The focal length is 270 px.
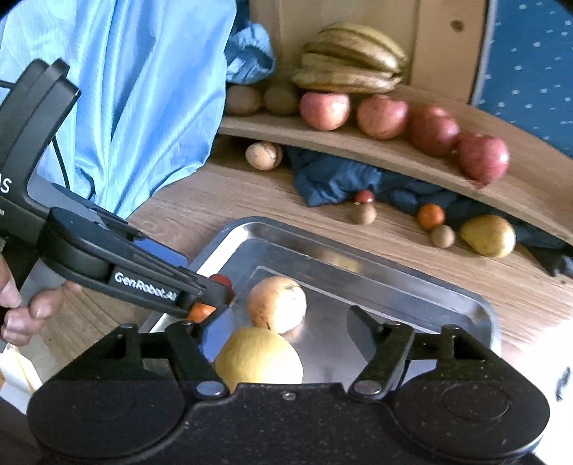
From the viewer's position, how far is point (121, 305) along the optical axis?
23.5cm

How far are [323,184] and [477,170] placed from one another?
0.645 ft

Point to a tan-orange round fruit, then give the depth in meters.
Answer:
(278, 304), 0.203 meters

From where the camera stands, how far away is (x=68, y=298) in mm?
233

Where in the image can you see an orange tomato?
[201,311]

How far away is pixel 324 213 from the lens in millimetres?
325

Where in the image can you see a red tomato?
(221, 280)

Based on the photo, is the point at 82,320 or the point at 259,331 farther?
the point at 82,320

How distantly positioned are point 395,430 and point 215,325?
0.079m

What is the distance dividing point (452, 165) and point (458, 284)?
0.152 m

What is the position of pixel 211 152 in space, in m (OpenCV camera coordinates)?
(-0.132, -0.158, 0.417)

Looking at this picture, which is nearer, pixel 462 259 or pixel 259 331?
pixel 259 331

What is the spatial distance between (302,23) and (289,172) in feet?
0.811

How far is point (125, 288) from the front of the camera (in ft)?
0.334

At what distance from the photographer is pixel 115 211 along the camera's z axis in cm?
30.3

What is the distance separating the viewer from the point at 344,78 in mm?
265

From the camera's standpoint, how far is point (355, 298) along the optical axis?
24.4 centimetres

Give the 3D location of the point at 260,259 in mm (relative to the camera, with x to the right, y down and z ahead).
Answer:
(-31, 14, 276)

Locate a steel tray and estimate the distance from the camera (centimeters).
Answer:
[375, 260], 25.7 centimeters

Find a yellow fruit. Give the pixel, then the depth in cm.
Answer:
[260,358], 15.9 cm

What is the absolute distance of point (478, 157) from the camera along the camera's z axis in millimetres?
242

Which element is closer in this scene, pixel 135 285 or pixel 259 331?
pixel 135 285
